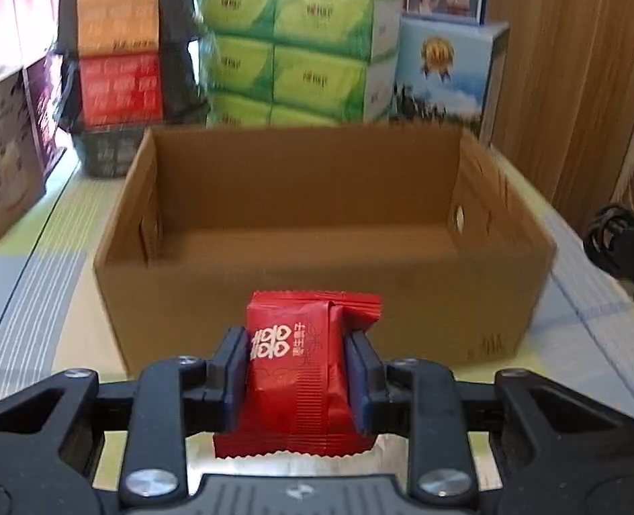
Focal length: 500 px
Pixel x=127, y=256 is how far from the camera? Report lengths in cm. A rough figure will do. 37cm
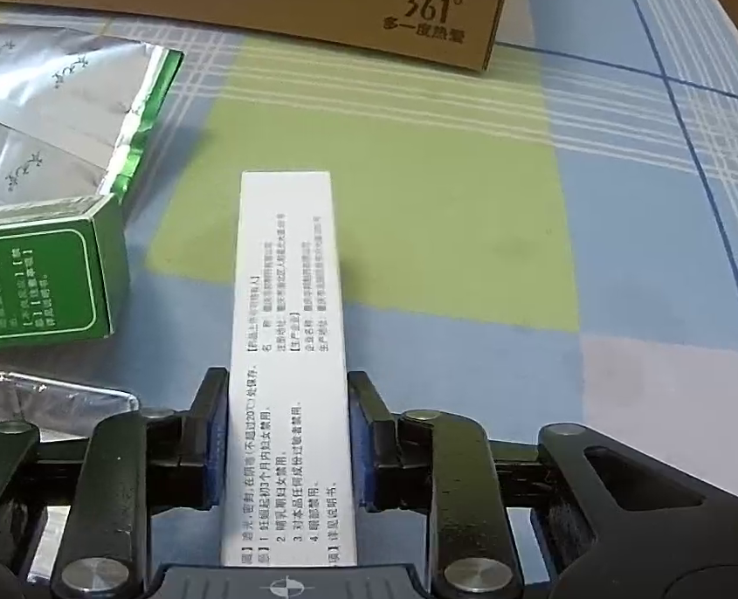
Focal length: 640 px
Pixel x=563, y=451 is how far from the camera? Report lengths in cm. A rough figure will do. 9cm
